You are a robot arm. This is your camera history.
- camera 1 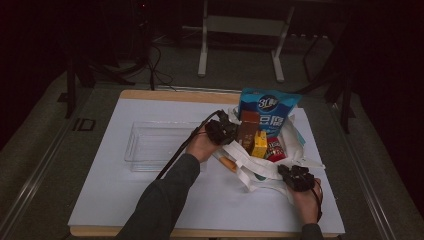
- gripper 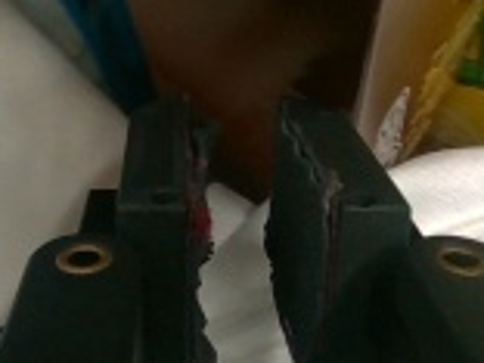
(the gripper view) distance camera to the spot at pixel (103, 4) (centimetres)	13.9
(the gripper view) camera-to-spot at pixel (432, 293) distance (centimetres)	7.0
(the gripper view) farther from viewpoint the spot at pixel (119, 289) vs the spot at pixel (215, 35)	spot at pixel (215, 35)
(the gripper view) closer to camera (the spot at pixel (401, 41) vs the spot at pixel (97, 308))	spot at pixel (97, 308)
